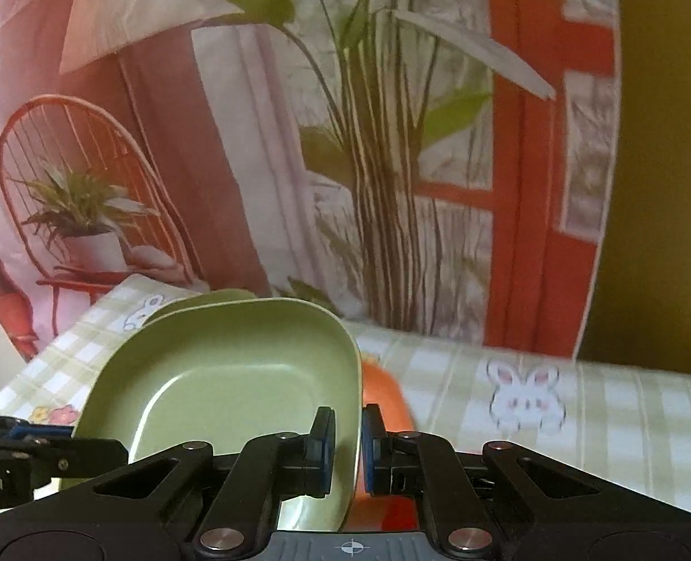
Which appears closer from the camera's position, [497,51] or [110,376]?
[110,376]

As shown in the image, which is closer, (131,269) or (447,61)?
(447,61)

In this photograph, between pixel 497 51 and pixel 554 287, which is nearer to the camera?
pixel 497 51

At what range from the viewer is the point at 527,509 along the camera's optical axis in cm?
6.0

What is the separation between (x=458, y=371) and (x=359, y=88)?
0.291 metres

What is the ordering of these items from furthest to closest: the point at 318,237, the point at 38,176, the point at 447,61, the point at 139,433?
the point at 38,176
the point at 318,237
the point at 447,61
the point at 139,433

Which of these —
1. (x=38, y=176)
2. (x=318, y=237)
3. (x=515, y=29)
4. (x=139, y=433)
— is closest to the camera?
(x=139, y=433)

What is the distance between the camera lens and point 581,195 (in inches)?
13.24

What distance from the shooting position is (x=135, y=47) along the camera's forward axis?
1.265ft

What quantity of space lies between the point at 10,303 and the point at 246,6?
0.917m

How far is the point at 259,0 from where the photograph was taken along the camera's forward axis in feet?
1.088

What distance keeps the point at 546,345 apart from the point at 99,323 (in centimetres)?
59.5

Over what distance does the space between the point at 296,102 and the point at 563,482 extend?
1.315 feet

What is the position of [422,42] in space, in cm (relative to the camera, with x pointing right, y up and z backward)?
(6.4, 20.6, -31.7)

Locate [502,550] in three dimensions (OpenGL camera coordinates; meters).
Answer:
(0.024, -0.041, -0.052)

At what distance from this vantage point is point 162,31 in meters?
0.369

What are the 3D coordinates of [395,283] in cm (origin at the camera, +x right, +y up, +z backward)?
(5.8, -0.4, -49.1)

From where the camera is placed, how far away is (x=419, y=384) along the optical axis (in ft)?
1.288

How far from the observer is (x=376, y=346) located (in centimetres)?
45.1

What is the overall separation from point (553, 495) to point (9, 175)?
853 mm

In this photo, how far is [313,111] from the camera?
394 mm

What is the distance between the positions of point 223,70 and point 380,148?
0.607 feet

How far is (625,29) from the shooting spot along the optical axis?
24.0cm
